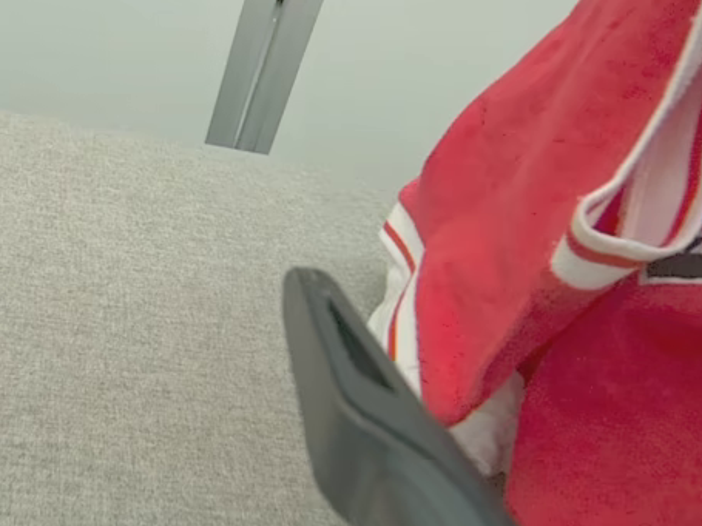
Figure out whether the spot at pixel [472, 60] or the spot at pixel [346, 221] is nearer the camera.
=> the spot at pixel [346, 221]
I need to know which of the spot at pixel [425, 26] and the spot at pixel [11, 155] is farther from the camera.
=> the spot at pixel [425, 26]
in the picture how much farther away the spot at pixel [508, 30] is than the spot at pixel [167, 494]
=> approx. 24.1in
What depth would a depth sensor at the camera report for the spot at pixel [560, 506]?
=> approx. 9.7in
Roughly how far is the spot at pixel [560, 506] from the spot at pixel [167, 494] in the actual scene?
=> approx. 4.5in
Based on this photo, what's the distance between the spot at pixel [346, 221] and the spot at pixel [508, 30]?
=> approx. 19.1in
